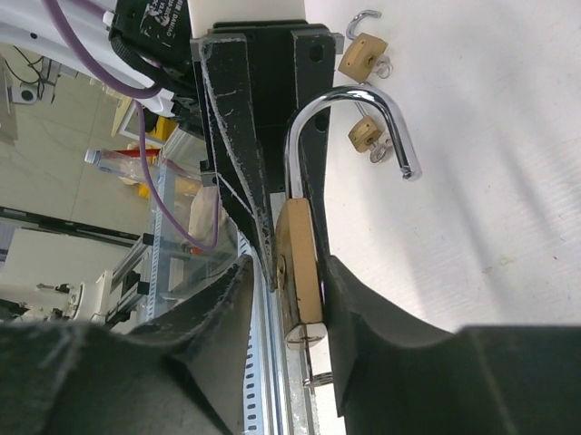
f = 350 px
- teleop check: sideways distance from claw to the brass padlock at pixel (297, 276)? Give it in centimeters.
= 0.3 to the right
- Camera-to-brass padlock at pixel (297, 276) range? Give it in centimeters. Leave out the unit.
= 13.2
